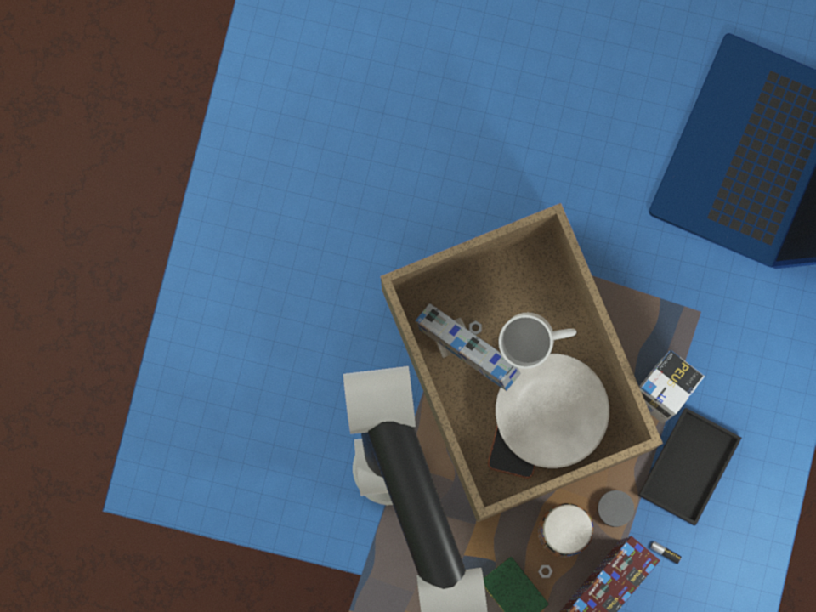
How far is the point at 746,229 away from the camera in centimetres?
392.8

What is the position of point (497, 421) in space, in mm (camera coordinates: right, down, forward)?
(141, 181, 3853)

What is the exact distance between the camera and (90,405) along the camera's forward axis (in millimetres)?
4764

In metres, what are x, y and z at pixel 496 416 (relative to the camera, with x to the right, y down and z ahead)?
(0.139, 0.173, 3.853)

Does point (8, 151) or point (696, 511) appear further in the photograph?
point (8, 151)

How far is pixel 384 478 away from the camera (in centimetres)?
350.7

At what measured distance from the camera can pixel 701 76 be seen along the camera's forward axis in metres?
3.97

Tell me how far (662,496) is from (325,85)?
0.85 meters

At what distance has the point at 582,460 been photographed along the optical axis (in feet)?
12.77

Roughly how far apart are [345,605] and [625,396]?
1.07 metres

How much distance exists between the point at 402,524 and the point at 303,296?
559mm

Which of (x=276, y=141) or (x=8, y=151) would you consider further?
(x=8, y=151)

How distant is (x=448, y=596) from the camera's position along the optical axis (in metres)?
3.49

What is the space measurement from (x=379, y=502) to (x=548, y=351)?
0.38m

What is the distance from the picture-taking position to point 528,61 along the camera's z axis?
13.045 ft

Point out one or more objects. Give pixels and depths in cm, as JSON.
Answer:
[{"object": "mug", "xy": [529, 340], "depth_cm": 381.3}, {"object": "sponge", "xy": [513, 589], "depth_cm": 383.8}]

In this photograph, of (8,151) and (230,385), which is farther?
(8,151)

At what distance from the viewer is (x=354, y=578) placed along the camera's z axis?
472.1cm
